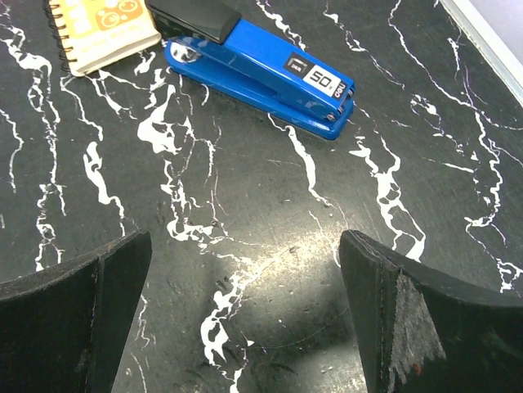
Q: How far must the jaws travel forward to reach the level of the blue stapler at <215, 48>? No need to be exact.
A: Around 12 cm
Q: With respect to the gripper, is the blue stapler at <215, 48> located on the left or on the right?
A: Left
